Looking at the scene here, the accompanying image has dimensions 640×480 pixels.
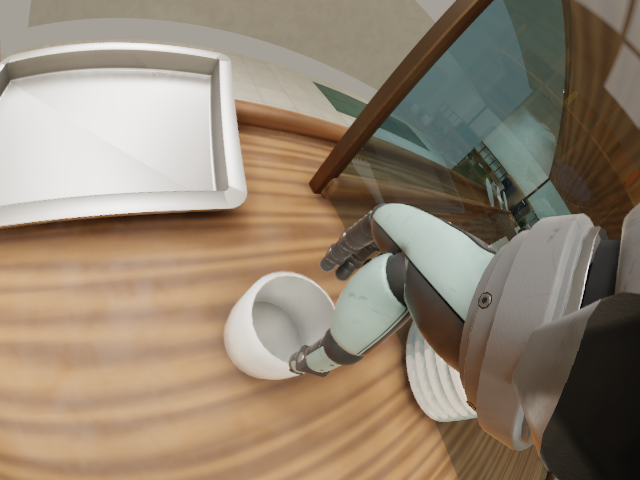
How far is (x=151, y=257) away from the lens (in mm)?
234

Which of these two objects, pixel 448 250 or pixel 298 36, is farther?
pixel 298 36

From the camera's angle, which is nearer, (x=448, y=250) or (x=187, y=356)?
(x=448, y=250)

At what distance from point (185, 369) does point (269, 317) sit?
11.7cm

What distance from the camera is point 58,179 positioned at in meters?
0.177

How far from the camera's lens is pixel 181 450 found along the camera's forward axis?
142 mm

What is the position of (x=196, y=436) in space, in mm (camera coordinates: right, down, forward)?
(-120, 191, 159)

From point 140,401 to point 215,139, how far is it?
0.360 meters

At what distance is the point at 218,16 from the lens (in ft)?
11.963

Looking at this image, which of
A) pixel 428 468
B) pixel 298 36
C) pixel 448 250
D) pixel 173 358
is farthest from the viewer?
pixel 298 36

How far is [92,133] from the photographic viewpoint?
8.60 inches

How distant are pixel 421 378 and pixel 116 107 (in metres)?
0.623

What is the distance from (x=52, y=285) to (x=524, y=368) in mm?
342

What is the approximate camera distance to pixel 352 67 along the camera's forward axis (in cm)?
649.3

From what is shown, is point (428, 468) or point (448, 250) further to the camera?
point (428, 468)

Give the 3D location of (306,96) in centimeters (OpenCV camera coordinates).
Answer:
(-21.9, -232.4, 345.8)

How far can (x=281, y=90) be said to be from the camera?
123.09 inches

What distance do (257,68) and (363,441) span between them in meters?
4.504

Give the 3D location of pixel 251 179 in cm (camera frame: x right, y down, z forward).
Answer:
(-11.5, -10.1, 38.8)

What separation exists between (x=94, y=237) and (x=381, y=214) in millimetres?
309

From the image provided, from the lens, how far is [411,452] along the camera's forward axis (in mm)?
248

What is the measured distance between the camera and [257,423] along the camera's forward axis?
0.648 ft

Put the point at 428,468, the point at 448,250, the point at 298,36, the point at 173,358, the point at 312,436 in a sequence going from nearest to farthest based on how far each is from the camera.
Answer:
1. the point at 448,250
2. the point at 173,358
3. the point at 312,436
4. the point at 428,468
5. the point at 298,36
